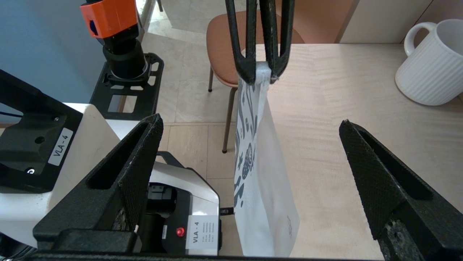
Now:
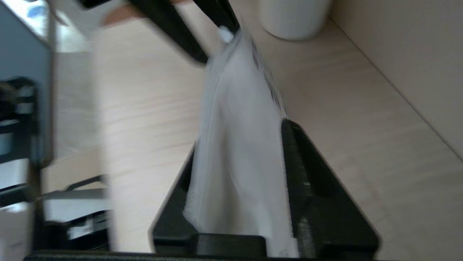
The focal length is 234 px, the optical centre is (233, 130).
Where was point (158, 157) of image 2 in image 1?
[302, 163]
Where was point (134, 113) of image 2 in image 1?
[281, 121]
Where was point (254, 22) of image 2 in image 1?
[387, 76]
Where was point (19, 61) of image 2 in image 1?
hidden
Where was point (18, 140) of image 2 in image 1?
[145, 106]
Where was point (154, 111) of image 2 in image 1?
[299, 125]
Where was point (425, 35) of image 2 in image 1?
out of view
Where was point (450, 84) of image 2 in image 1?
out of view
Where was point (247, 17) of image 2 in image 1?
[382, 70]
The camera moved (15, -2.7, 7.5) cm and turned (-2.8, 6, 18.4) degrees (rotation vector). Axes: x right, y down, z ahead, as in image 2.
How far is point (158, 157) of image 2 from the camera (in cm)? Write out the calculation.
Match in image 1: (302, 163)
Lens distortion: small
Corrected for the turn = (302, 163) rotated by (2.8, -6, -18.4) degrees = (281, 132)
Shift in x = 281 - 158 = 123 px
Pixels from centre = 281 - 233 = 48 px
Depth = (focal length * move right - pixels from centre * move ahead) / shift = (234 * 15 - 48 * 7.5) / 123 = (3510 - 360) / 123 = 3150 / 123 = 25.6 cm
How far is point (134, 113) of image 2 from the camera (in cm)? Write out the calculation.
Match in image 1: (281, 121)
Lens distortion: small
Corrected for the turn = (281, 121) rotated by (2.8, -6, -18.4) degrees = (249, 99)
Shift in x = 249 - 134 = 115 px
Pixels from centre = 249 - 233 = 16 px
Depth = (focal length * move right - pixels from centre * move ahead) / shift = (234 * 15 - 16 * 7.5) / 115 = (3510 - 120) / 115 = 3390 / 115 = 29.5 cm
